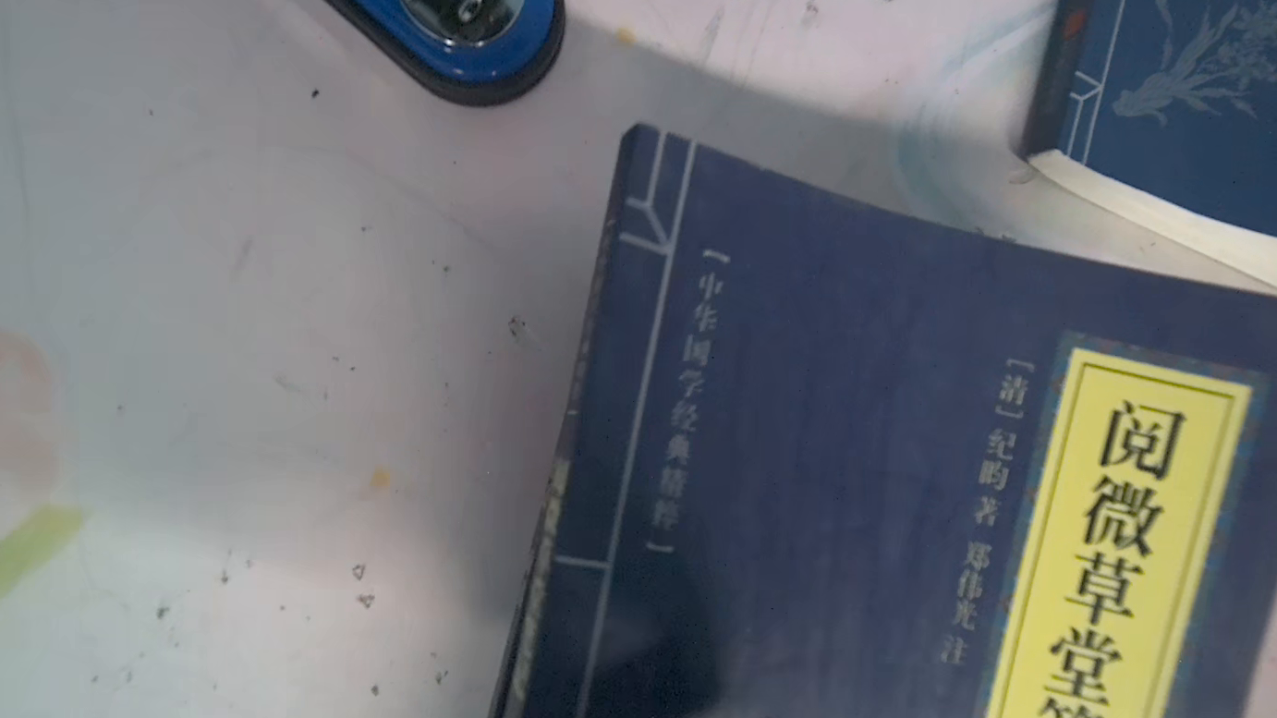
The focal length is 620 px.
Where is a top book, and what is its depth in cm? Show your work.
Location: (860, 484)
Edge pixels: (536, 523), (1244, 713)
Span in pixels = sqrt((1244 - 536)**2 + (713 - 523)**2) = 733 px
True span ~ 11.6 cm
Distance = focal length * true span / span in pixels = 620 * 11.6 / 733 = 9.8 cm
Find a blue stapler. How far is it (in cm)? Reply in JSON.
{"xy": [468, 20], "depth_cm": 13.5}
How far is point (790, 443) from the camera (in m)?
0.096
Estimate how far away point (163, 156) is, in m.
0.135
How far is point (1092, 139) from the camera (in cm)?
16.5
